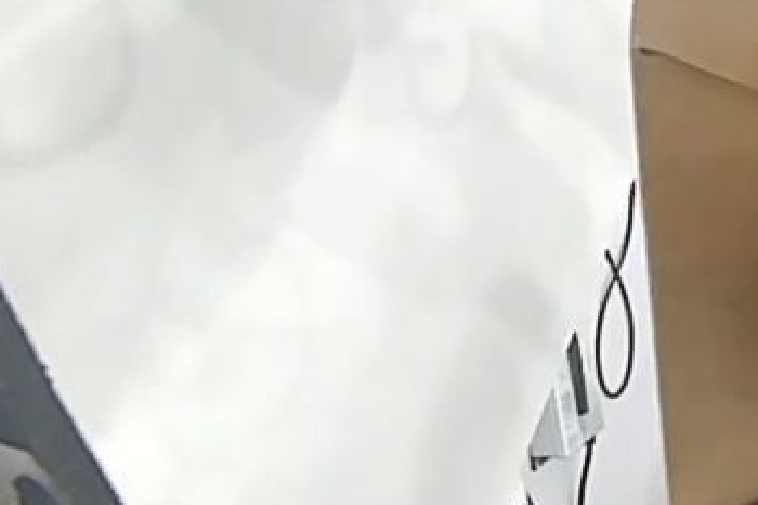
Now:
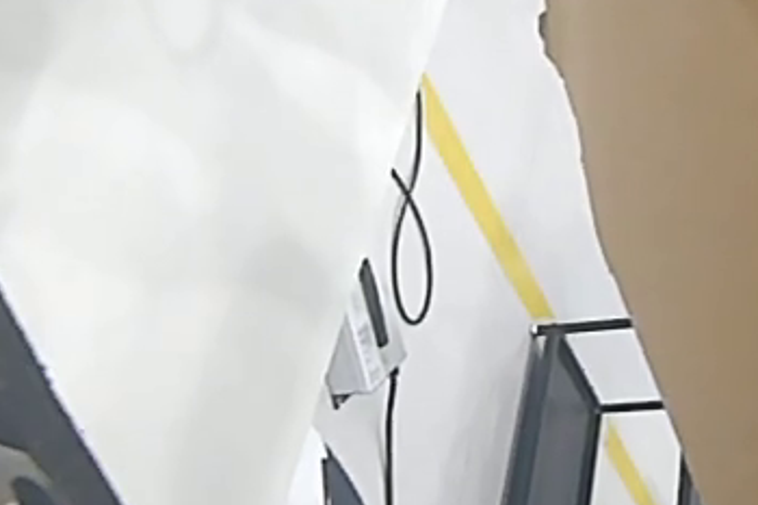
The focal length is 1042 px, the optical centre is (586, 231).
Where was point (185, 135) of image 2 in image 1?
[445, 172]
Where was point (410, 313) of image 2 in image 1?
[610, 387]
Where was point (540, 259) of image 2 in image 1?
hidden
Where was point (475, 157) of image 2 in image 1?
hidden
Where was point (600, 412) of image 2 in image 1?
out of view
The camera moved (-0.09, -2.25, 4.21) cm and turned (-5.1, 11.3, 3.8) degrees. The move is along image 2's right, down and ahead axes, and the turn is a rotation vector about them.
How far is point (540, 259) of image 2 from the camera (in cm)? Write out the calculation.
Match in image 1: hidden, so can't triangulate
Depth ≈ 243.4 cm
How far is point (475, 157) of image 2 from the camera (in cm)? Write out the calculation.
Match in image 1: hidden, so can't triangulate
Depth ≈ 217.9 cm
